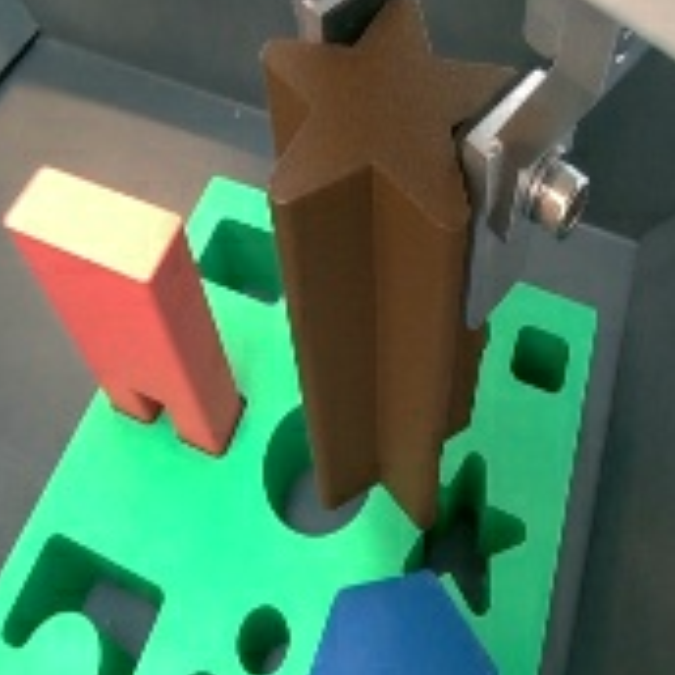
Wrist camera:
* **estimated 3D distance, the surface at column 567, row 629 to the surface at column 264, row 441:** 16.3 centimeters
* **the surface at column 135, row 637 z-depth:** 31.3 centimeters
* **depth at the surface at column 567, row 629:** 29.2 centimeters
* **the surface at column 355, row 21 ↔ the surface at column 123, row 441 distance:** 21.7 centimeters
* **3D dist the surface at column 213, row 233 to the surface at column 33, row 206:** 13.1 centimeters
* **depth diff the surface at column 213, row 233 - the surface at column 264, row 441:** 6.1 centimeters
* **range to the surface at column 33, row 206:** 23.5 centimeters
